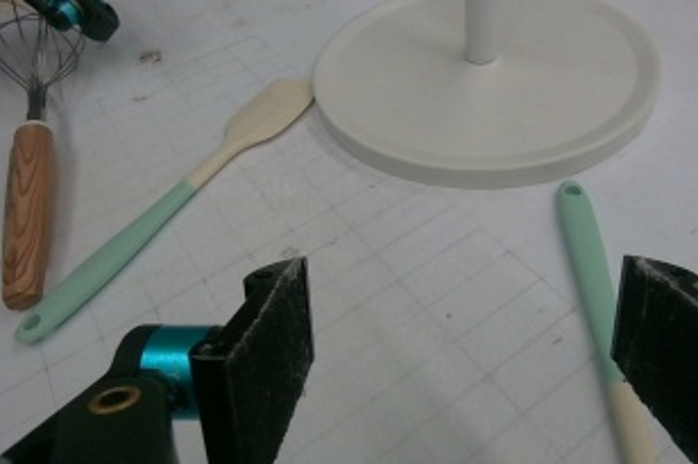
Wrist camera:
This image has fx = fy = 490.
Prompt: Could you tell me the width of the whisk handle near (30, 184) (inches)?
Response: I'd estimate 0.9 inches.

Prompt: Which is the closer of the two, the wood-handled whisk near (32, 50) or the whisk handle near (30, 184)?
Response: The whisk handle is closer.

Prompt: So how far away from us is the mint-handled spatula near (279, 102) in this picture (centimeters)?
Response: 30.5 centimeters from the camera.

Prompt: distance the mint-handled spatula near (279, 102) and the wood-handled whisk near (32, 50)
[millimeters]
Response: It's about 242 millimeters.

